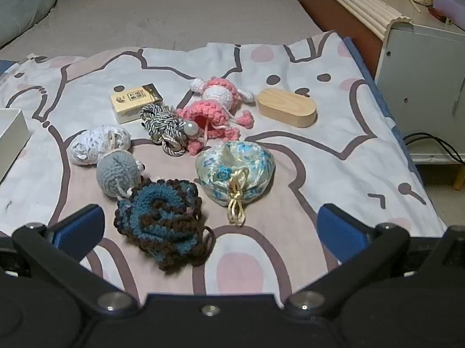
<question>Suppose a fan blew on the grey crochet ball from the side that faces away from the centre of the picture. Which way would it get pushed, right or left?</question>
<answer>right</answer>
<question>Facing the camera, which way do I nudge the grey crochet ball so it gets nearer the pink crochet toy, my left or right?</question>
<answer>left</answer>
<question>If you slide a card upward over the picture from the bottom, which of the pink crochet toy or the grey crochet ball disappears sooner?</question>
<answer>the grey crochet ball</answer>
